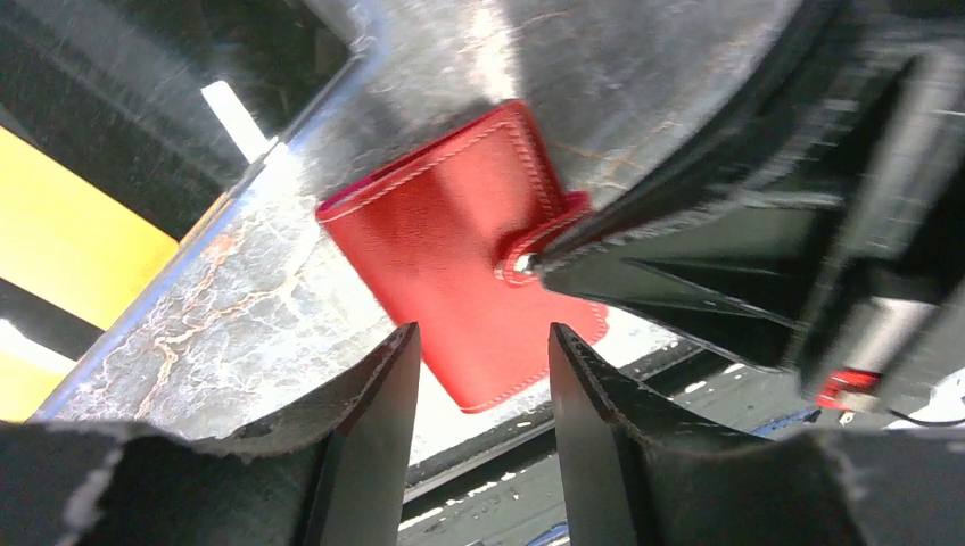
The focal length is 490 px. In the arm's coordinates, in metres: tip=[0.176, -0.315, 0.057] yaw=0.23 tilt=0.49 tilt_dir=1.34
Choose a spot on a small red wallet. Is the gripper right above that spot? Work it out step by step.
Small red wallet: pixel (437, 226)
Where the gripper would land: (463, 287)
Error right in the picture ≈ -0.008 m
Error up in the picture ≈ 0.023 m
Picture right, in the arm's axes = (cos(yaw), sin(yaw)) = (cos(0.23), sin(0.23)) = (0.974, 0.228)
Picture up, in the arm's axes = (-sin(yaw), cos(yaw)) = (-0.228, 0.974)
Move = error right × picture right + error up × picture up = -0.008 × (0.974, 0.228) + 0.023 × (-0.228, 0.974) = (-0.013, 0.021) m
Goal = tip + move = (0.176, -0.315) + (-0.013, 0.021) = (0.163, -0.294) m
Distance to move = √((-0.013)² + 0.021²) = 0.025 m
Lined up (within 0.02 m)? 0.025 ≥ 0.02, so no
